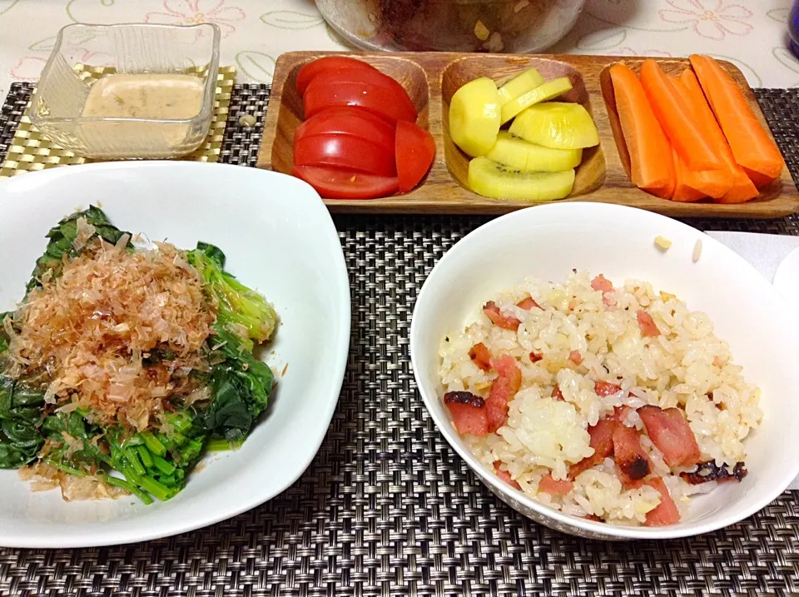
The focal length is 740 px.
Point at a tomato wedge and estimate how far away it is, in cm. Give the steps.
Pixel: (366, 79)
Opposite edges: (320, 72), (413, 102)
Size in pixels = √((413 - 320)² + (102 - 72)²) = 98 px
Physical size ≈ 5.0 cm
Depth = focal length · physical size / size in pixels = 740 · 5.0 / 98 = 37.8 cm
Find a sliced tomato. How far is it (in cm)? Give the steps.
Pixel: (359, 99)
Opposite edges: (305, 92), (415, 110)
Size in pixels = √((415 - 305)² + (110 - 92)²) = 111 px
Physical size ≈ 5.7 cm
Depth = focal length · physical size / size in pixels = 740 · 5.7 / 111 = 38.0 cm
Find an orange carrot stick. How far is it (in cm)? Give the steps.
Pixel: (642, 136)
Opposite edges: (618, 64), (663, 197)
Size in pixels = √((663 - 618)² + (197 - 64)²) = 140 px
Physical size ≈ 7.1 cm
Depth = focal length · physical size / size in pixels = 740 · 7.1 / 140 = 37.5 cm
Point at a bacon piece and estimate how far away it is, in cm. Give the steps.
Pixel: (503, 390)
Opposite edges: (493, 432), (509, 355)
Size in pixels = √((509 - 493)² + (432 - 355)²) = 79 px
Physical size ≈ 3.0 cm
Depth = focal length · physical size / size in pixels = 740 · 3.0 / 79 = 28.1 cm
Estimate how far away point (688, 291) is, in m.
0.315
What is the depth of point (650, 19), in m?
0.484
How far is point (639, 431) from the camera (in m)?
0.273
